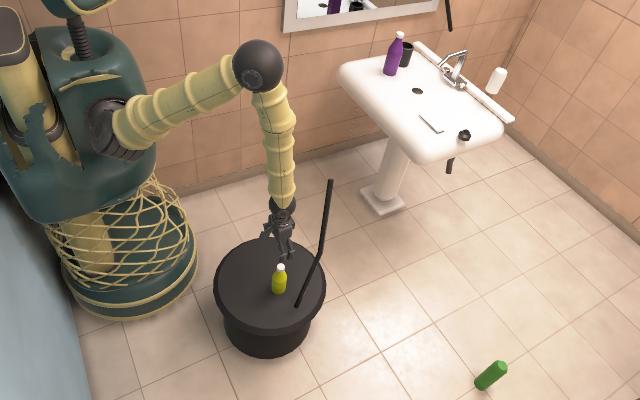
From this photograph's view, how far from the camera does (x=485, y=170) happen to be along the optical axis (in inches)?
112.27

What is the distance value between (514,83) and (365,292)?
1.917m

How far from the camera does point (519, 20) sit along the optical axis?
109.15 inches

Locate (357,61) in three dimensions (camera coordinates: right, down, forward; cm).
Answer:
(18.3, -67.5, 207.9)

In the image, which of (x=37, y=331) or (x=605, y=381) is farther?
(x=605, y=381)

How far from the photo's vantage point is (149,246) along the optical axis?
1868 mm

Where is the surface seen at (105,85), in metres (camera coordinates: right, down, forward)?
(-0.608, -0.324, 1.208)

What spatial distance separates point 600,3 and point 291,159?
2.257 metres

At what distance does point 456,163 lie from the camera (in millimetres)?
2860

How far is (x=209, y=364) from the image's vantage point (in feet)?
5.850

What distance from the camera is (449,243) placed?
94.10 inches

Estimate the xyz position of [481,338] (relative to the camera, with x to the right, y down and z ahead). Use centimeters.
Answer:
(76.8, 65.8, 202.7)

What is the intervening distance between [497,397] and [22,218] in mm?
2017

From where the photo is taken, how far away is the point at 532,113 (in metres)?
2.932

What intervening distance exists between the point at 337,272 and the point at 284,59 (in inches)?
42.60

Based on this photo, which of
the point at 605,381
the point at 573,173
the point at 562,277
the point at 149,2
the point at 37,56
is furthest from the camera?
the point at 573,173

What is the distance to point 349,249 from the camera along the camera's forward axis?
2272 millimetres

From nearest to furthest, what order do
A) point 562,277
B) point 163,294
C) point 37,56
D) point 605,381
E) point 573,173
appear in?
1. point 37,56
2. point 163,294
3. point 605,381
4. point 562,277
5. point 573,173

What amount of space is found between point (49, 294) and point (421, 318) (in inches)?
61.74

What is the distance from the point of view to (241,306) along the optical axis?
163.0 cm

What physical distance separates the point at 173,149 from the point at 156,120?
1.045m

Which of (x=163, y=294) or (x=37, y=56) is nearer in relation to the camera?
(x=37, y=56)

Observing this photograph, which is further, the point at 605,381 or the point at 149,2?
the point at 605,381
